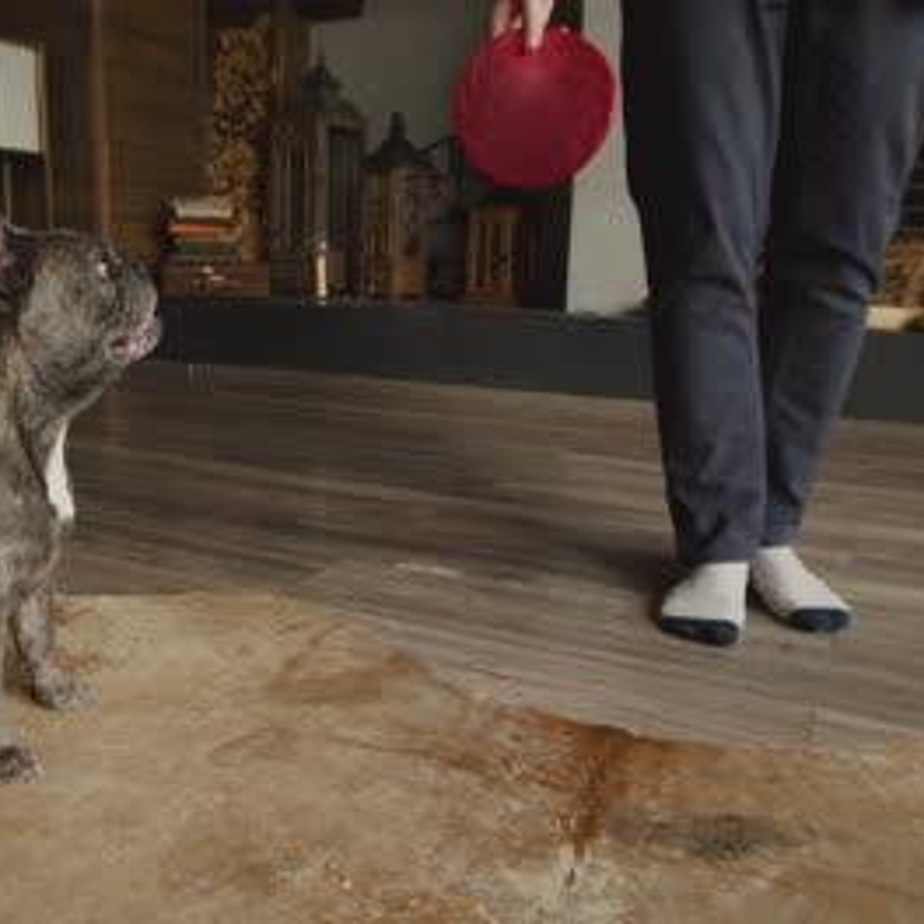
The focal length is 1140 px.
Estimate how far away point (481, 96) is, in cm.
133.1
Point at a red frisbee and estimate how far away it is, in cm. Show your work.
Pixel: (533, 106)
Opposite edges: (470, 159), (600, 54)
Apparent span = √((600 - 470)² + (159 - 54)²) = 167 px
Physical span ≈ 19.7 cm
Depth = focal length × physical span / apparent span = 1140 × 19.7 / 167 = 134.5 cm
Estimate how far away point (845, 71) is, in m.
1.111
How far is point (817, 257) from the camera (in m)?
1.186
